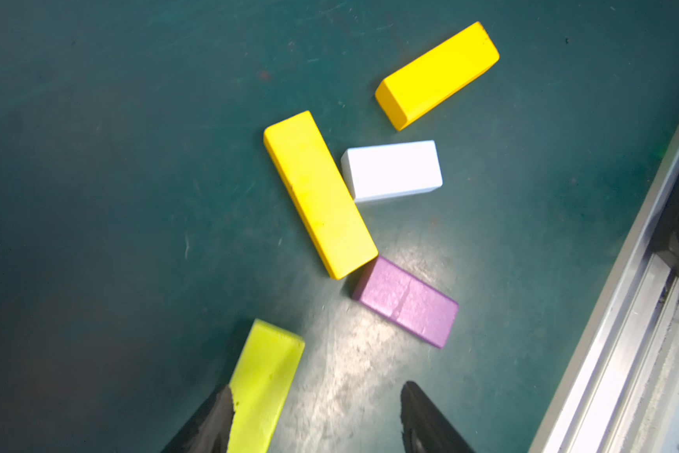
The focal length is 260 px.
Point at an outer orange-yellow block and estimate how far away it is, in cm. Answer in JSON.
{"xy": [438, 73], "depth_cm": 17.0}
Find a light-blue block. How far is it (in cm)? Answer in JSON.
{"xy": [390, 169], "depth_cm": 16.0}
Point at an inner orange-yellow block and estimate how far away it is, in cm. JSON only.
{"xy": [318, 194], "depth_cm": 15.0}
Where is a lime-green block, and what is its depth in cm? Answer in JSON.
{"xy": [267, 385], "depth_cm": 13.1}
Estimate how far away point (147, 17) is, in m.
0.151
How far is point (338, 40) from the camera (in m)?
0.175
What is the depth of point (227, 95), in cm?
15.7
